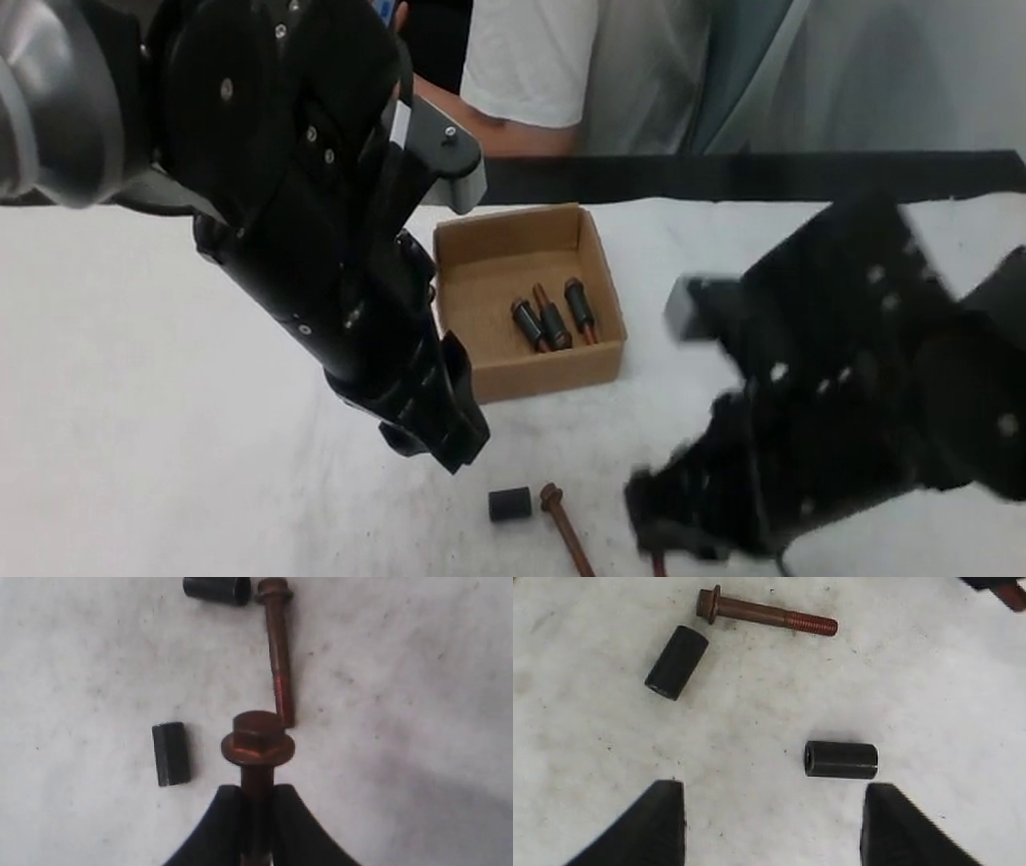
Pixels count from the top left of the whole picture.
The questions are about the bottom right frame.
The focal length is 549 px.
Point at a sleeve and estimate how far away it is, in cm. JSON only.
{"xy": [840, 757], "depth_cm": 26.6}
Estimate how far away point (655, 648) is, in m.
0.27
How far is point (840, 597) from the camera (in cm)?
29.6
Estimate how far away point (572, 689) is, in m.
0.26
